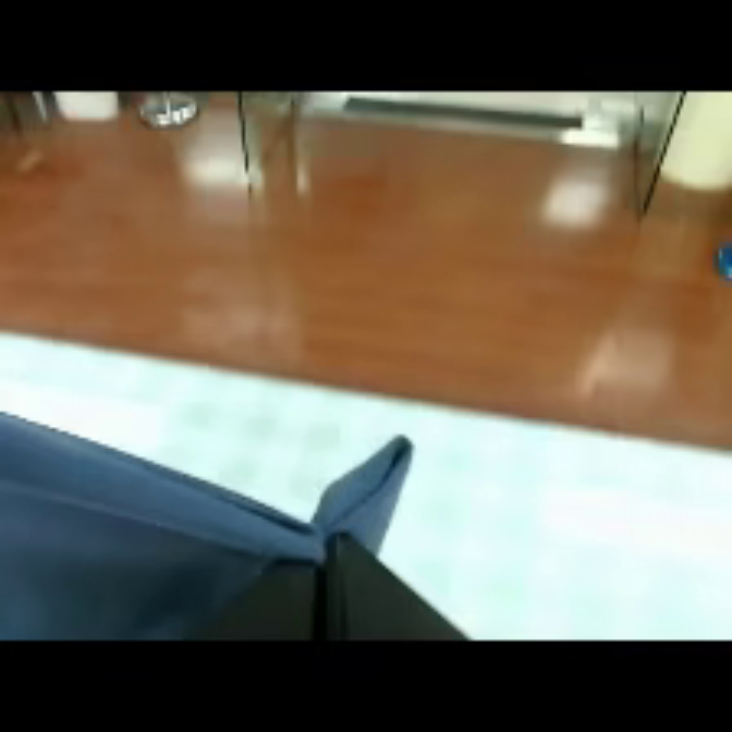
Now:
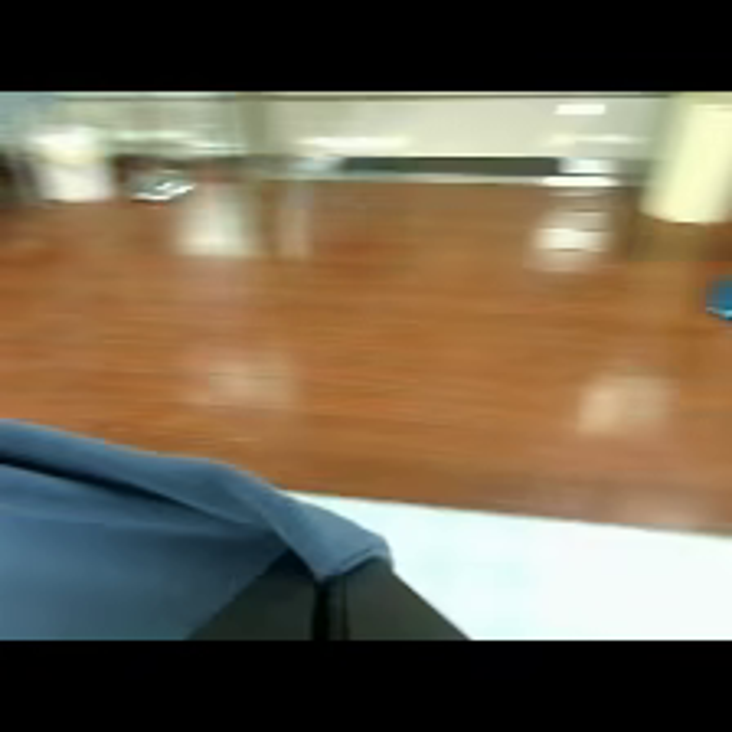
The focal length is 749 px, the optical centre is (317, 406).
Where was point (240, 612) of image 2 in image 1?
on the gripper
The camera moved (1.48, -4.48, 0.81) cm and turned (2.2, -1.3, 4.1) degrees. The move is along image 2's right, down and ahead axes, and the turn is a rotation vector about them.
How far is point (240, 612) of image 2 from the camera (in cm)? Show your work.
In image 1: it moves with the camera, so can't triangulate
Depth by eye ~ 14.2 cm
